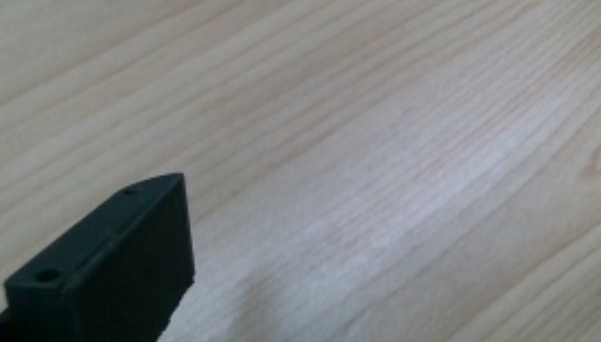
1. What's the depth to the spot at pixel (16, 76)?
15.9cm.
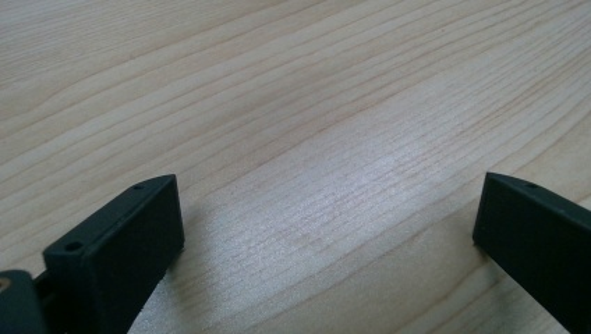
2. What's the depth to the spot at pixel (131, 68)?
16.5cm.
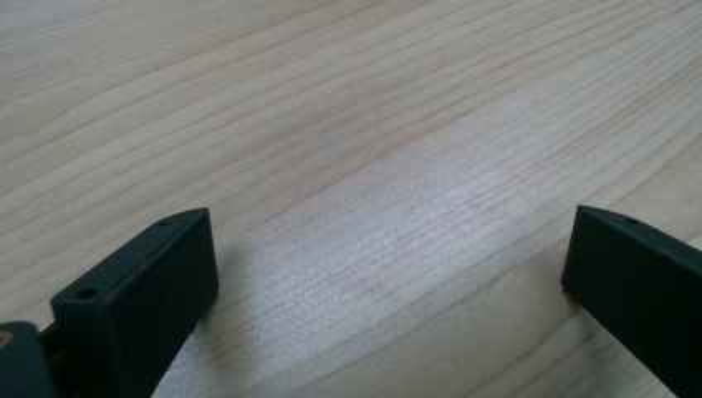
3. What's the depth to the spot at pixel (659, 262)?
7.0cm.
